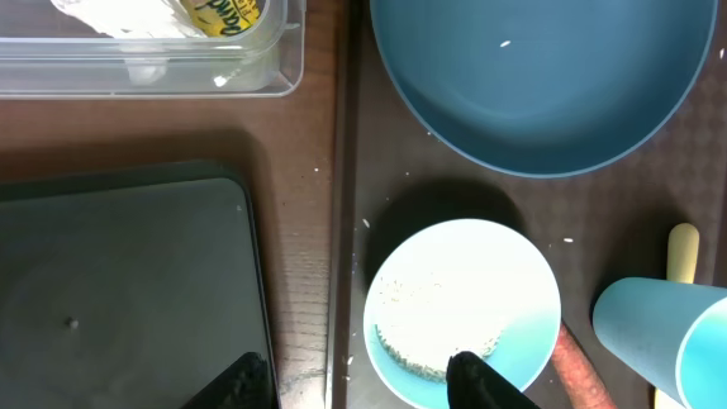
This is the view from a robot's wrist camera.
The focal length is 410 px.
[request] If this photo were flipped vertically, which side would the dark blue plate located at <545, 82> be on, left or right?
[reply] right
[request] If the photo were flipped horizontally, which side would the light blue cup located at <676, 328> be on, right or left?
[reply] left
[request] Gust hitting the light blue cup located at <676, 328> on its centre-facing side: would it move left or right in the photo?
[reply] right
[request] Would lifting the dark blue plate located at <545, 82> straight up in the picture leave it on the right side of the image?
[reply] yes
